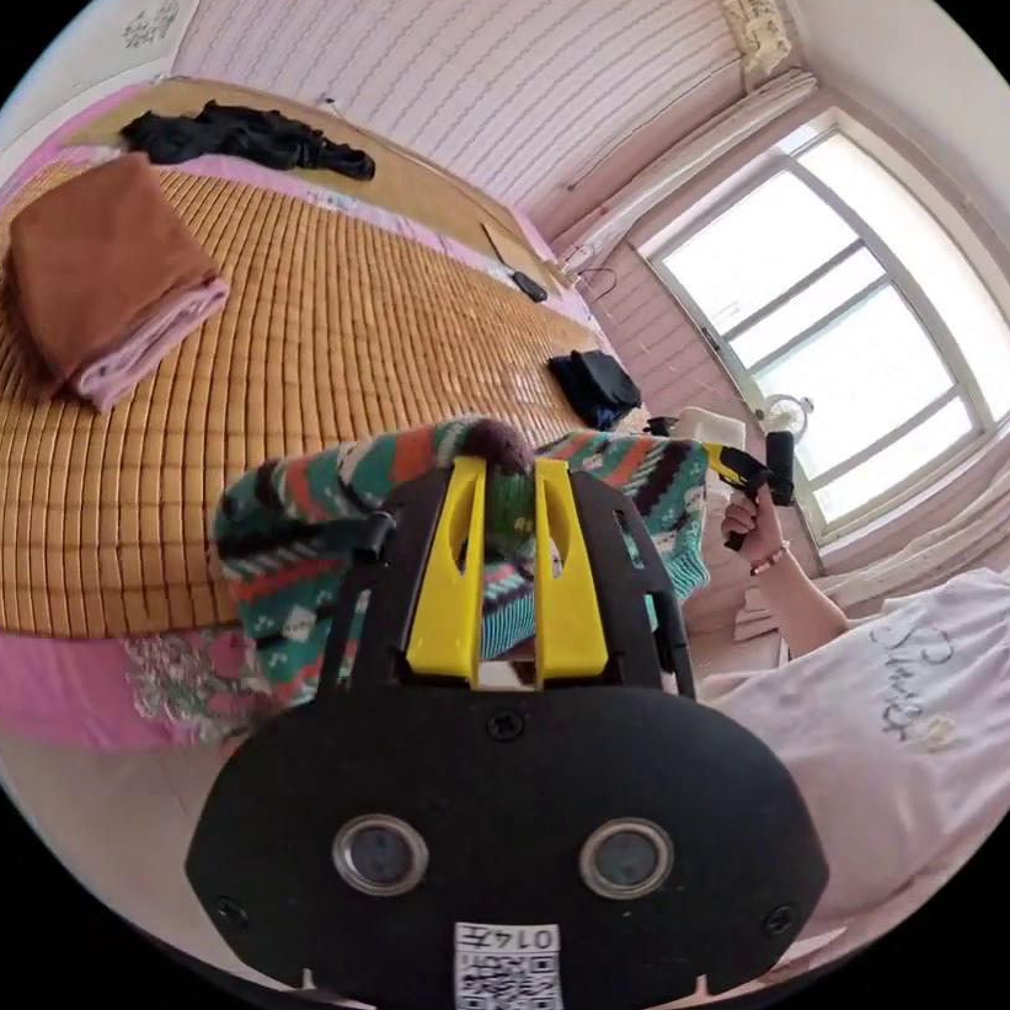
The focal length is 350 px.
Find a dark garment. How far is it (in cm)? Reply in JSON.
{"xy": [594, 386], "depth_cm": 83.7}
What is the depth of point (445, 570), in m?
0.08
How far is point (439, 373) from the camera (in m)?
0.57
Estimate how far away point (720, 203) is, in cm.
152.1
